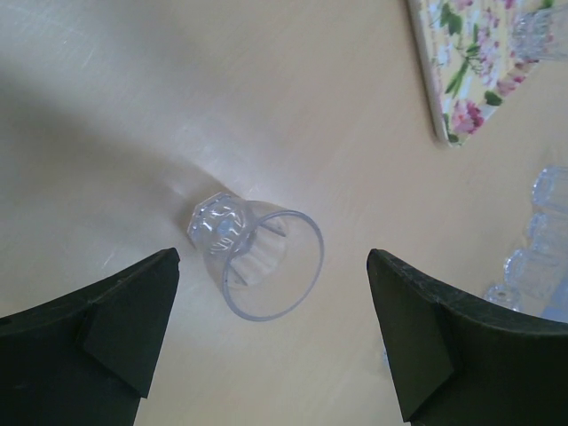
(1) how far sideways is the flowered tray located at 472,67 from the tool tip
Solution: 19.4 centimeters right
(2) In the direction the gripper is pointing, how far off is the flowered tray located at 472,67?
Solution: 25.3 centimeters
